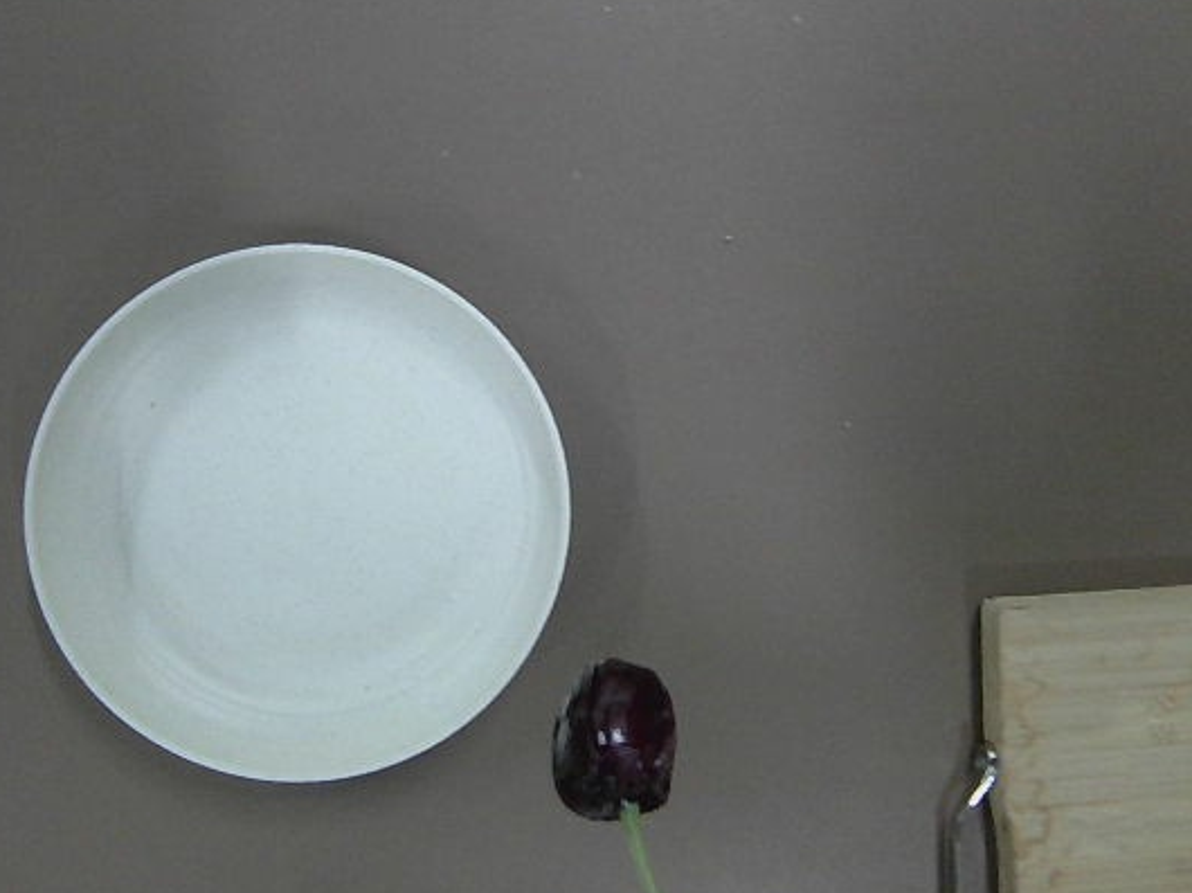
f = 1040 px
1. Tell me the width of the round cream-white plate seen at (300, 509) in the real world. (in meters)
0.198 m.
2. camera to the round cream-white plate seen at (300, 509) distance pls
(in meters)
0.408 m.
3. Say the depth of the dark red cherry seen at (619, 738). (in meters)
0.184 m.
